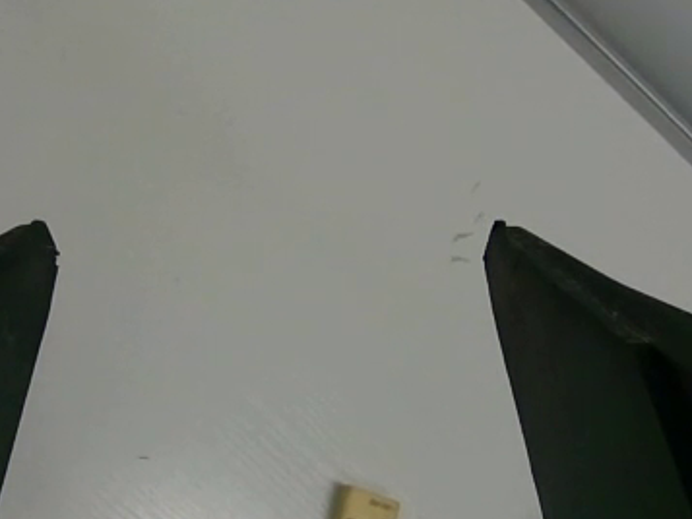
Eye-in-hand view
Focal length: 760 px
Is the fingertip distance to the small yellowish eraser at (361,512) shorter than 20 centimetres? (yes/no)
No.
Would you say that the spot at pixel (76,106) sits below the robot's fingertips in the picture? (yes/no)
No.
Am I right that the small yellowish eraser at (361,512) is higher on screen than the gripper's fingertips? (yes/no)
No.
